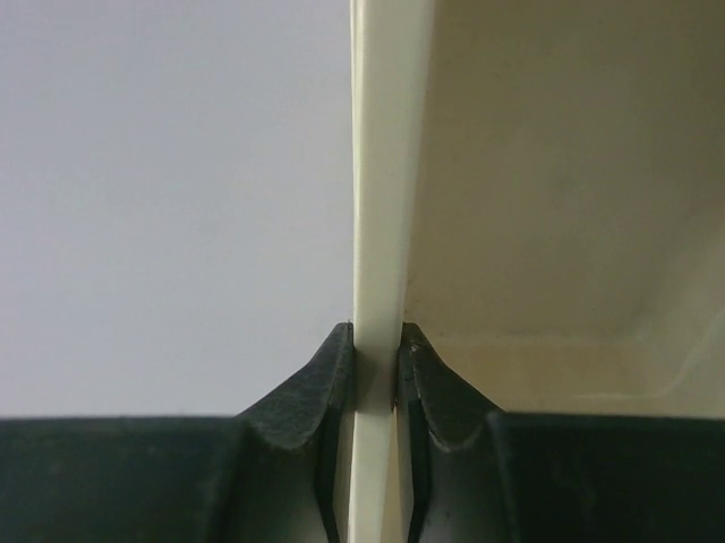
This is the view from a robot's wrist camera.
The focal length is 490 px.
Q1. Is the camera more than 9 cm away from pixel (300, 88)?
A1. Yes.

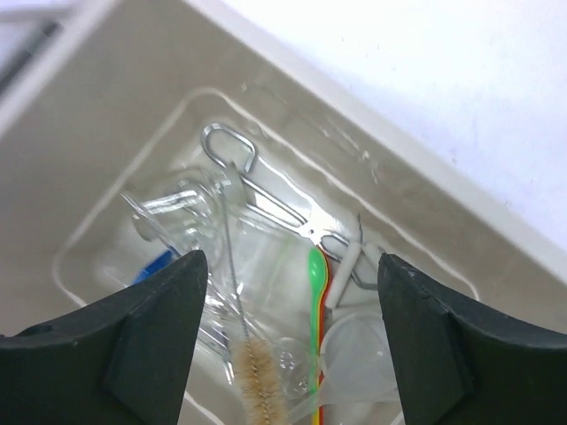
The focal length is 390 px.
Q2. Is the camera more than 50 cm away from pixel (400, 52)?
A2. No.

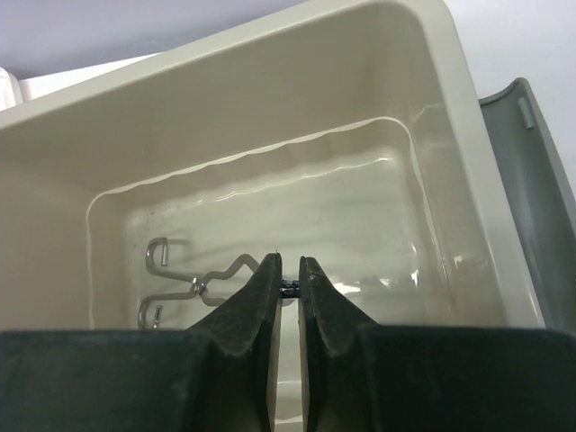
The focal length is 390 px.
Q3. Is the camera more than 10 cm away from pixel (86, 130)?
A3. Yes.

